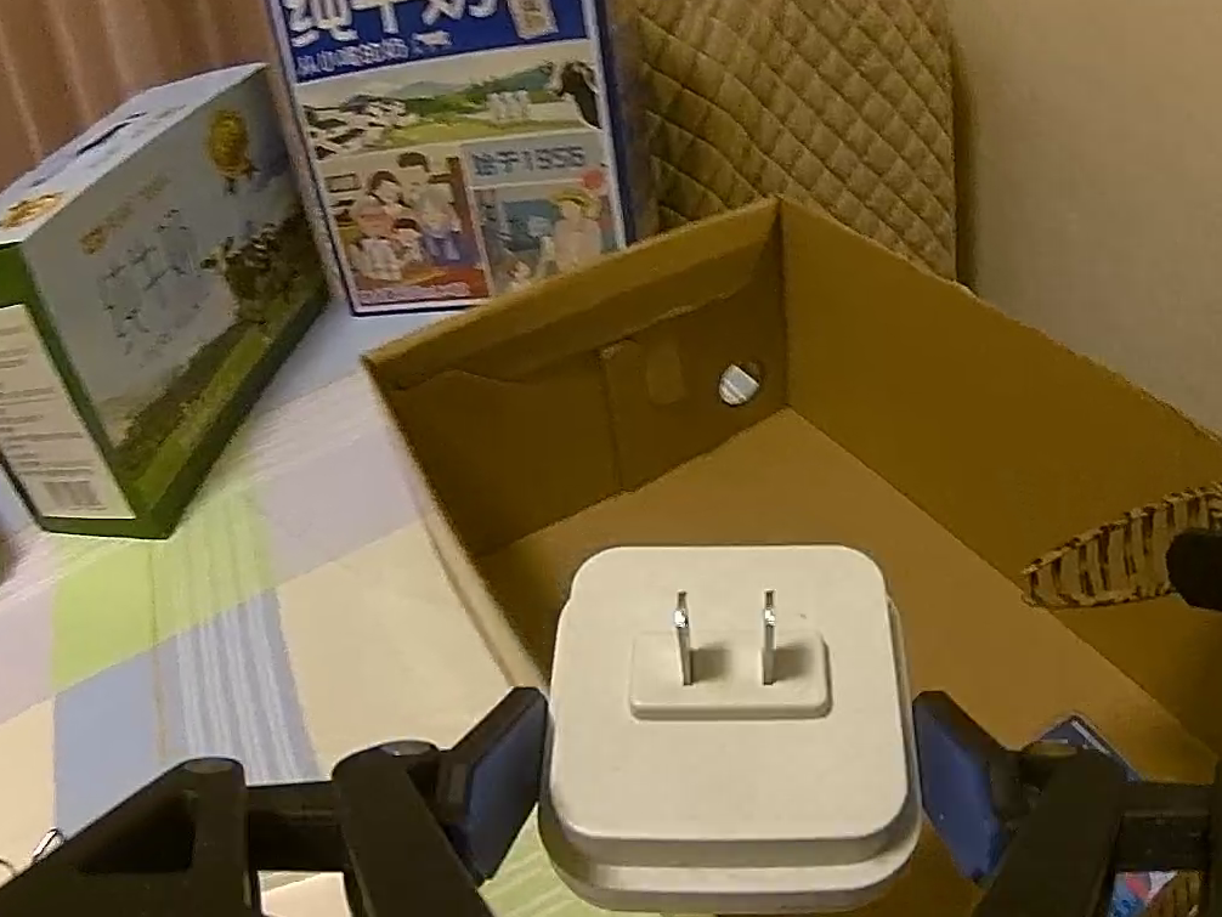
Dragging the clip to the right in the image: away from the centre or toward the centre?
Answer:
away from the centre
Drawing a vertical divider line midway between the clip and the white plug adapter, which side of it is the clip on, left or right?
Answer:
right
If a grasp were aimed at the exact centre of this view, on which side of the gripper would the open cardboard box located at 999,396 be, left or right?
Answer:
right
